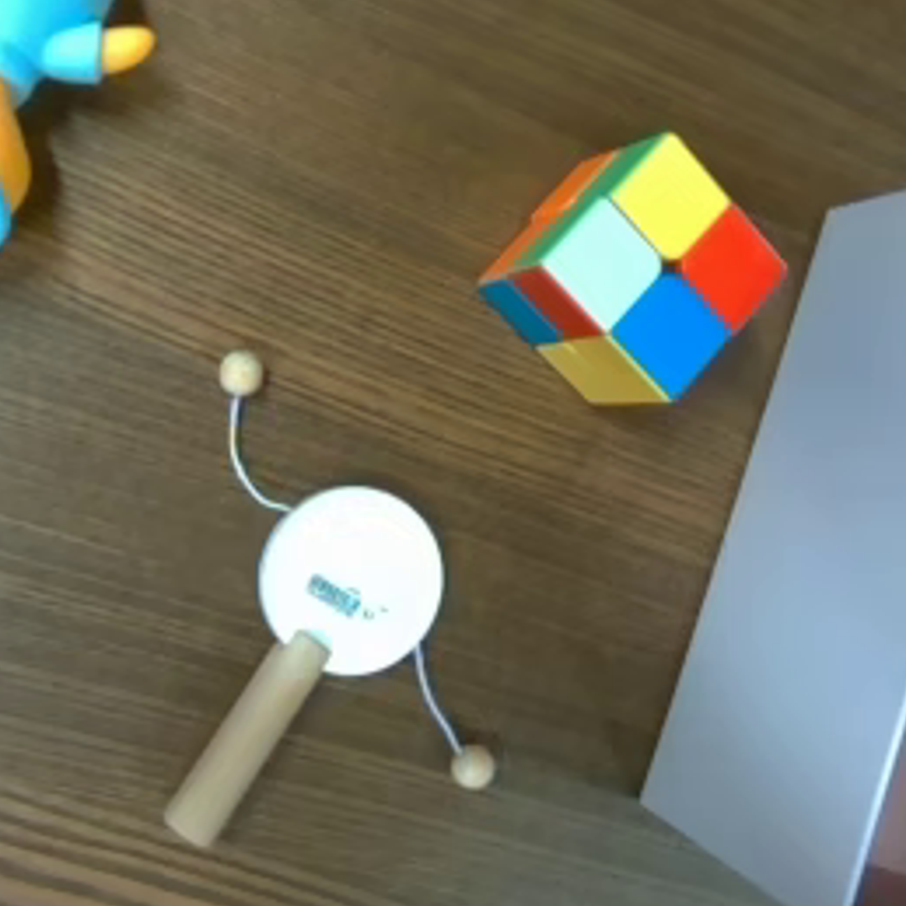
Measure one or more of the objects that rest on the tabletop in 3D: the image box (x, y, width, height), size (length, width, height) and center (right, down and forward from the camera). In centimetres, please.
colorful puzzle cube: [479, 133, 308, 273]; [5.5, 5.5, 5.2]; [4.1, -4.7, 30.6] cm

